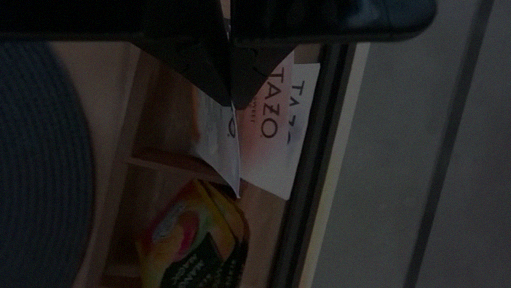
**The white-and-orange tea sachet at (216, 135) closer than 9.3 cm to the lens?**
Nope

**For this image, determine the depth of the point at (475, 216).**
138.6 cm

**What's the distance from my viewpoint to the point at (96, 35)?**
3.6 cm

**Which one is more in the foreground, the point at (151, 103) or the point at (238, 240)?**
The point at (238, 240)

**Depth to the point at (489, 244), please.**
142.9 cm

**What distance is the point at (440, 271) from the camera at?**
138.3 cm

